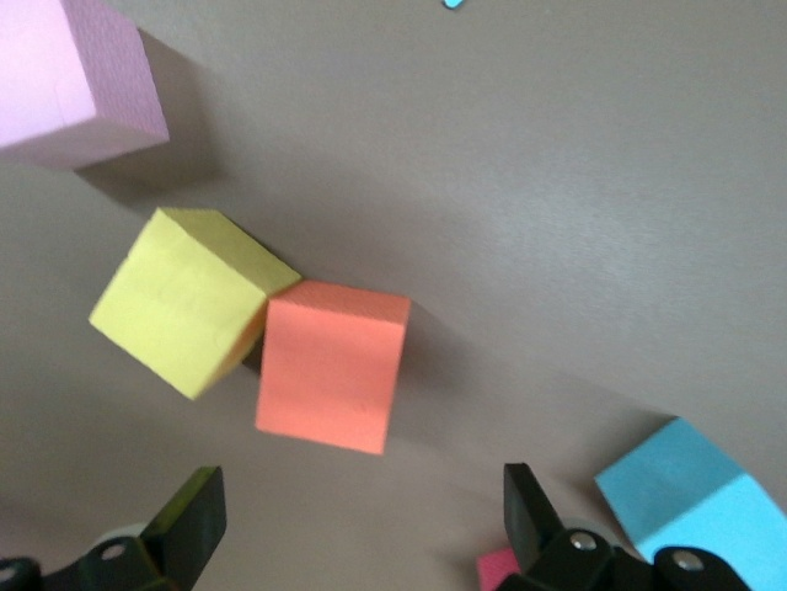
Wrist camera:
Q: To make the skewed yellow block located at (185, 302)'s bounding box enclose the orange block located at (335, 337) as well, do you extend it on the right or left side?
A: Right.
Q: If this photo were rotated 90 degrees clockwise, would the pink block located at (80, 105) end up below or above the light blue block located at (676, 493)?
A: Above.
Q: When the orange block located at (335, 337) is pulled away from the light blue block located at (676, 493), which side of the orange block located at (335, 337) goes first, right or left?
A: Left.
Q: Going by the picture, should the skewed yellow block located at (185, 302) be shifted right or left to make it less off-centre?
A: Right.
